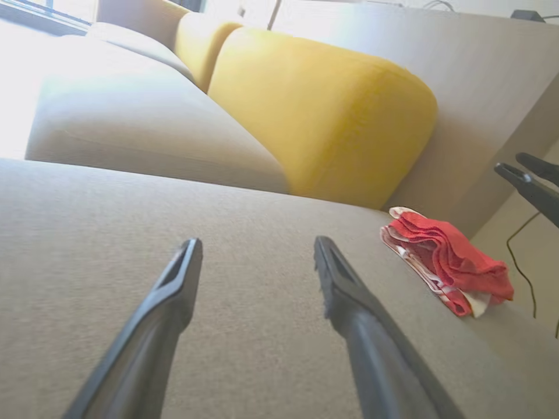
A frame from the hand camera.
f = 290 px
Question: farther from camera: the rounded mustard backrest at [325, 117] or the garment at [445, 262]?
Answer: It's the rounded mustard backrest.

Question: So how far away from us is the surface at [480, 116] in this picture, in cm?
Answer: The depth is 76.2 cm.

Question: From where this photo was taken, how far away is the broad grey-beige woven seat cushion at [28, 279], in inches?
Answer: Estimated at 6.6 in.

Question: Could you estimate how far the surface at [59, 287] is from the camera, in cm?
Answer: Roughly 17.3 cm from the viewpoint.

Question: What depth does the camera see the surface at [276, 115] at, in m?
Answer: Maybe 0.950 m.

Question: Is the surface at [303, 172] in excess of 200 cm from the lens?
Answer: No.

